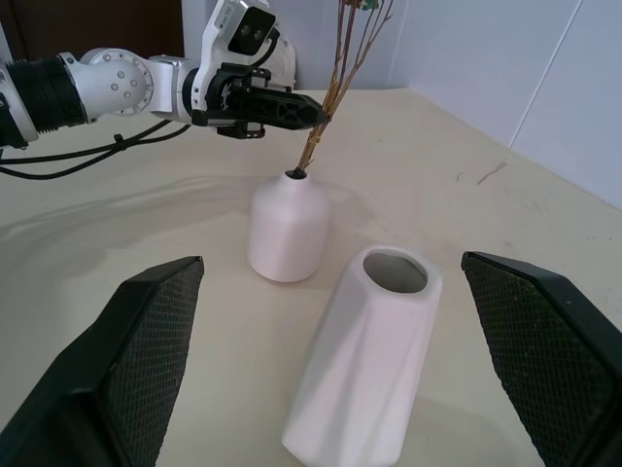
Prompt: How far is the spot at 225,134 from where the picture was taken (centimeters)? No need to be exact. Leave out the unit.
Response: 35

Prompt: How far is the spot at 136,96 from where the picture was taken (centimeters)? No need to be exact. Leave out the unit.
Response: 33

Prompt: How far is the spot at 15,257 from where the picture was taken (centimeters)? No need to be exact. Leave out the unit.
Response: 34

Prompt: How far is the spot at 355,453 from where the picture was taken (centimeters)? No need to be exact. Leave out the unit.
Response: 21

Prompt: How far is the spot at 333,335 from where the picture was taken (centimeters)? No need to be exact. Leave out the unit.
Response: 20

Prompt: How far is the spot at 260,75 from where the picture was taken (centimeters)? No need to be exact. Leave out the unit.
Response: 33

